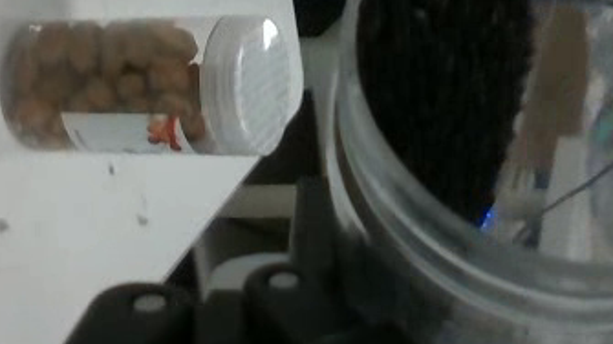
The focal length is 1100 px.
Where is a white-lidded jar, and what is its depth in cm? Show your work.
Location: (182, 86)
Opposite edges: (0, 86), (290, 86)
Size in pixels = 290 - 0 = 290 px
Real size ≈ 13.2 cm
Depth = focal length × real size / size in pixels = 1100 × 13.2 / 290 = 50.1 cm
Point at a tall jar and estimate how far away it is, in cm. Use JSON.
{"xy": [531, 279], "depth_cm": 14.2}
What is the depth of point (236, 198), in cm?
133.1
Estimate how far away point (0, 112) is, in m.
0.507
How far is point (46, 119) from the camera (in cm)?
50.4
